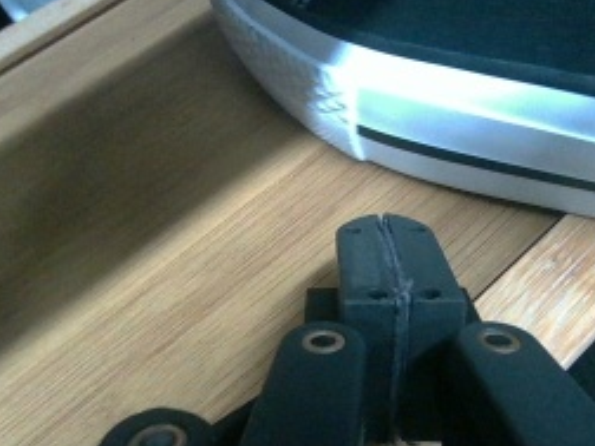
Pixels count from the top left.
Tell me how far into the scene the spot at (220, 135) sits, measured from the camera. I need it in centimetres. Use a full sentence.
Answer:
Relative to the camera, the spot at (220, 135) sits at a depth of 14.9 cm.
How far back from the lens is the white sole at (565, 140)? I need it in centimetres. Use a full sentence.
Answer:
As far as I can tell, the white sole at (565, 140) is 9.6 cm from the camera.
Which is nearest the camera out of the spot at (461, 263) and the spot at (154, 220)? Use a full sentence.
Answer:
Of the two, the spot at (461, 263) and the spot at (154, 220), the one nearest the camera is the spot at (461, 263).
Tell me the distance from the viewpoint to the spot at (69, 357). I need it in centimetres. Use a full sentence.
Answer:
The distance from the camera to the spot at (69, 357) is 12.0 cm.
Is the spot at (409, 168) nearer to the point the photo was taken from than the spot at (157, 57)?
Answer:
Yep
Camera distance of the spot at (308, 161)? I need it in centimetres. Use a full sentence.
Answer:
The camera sees the spot at (308, 161) at a depth of 13.4 cm.
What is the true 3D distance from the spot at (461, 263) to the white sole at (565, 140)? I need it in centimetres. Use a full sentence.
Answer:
The Euclidean distance from the spot at (461, 263) to the white sole at (565, 140) measures 3.1 cm.
